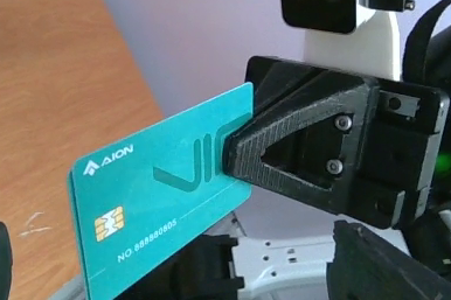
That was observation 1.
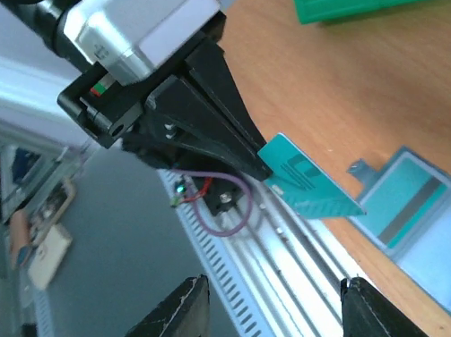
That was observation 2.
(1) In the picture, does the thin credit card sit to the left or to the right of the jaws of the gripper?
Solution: right
